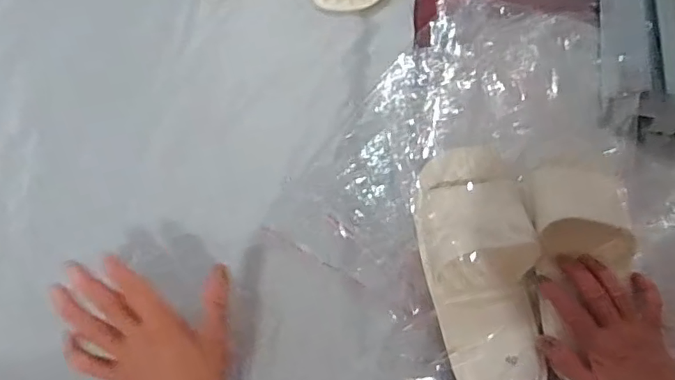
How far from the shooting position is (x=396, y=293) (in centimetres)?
50.0

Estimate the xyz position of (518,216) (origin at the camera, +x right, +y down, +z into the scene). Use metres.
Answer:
(0.167, 0.025, 0.486)

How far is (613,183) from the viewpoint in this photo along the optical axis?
19.96 inches

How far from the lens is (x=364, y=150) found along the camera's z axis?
597mm

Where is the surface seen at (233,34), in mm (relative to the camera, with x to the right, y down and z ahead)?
(-131, -200, 745)

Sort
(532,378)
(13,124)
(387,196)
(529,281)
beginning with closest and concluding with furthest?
(532,378) → (529,281) → (387,196) → (13,124)

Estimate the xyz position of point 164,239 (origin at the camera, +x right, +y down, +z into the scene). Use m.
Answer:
(-0.164, 0.049, 0.556)

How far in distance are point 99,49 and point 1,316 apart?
343 millimetres

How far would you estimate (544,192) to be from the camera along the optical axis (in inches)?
20.51

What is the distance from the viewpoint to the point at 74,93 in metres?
0.688

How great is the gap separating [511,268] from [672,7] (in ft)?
1.351

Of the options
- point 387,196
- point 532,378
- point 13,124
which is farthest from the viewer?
point 13,124

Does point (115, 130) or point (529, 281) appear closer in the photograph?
point (529, 281)

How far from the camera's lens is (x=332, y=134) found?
0.631 m

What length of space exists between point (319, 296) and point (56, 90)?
0.409m

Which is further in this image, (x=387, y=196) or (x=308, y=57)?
(x=308, y=57)

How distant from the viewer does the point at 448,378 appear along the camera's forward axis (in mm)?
448

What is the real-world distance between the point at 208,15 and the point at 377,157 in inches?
13.33

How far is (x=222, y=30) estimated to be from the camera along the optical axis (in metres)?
0.748

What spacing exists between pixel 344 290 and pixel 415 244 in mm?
80

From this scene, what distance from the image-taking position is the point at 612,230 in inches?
18.54

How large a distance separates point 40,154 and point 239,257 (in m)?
0.258

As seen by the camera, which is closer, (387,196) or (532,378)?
(532,378)
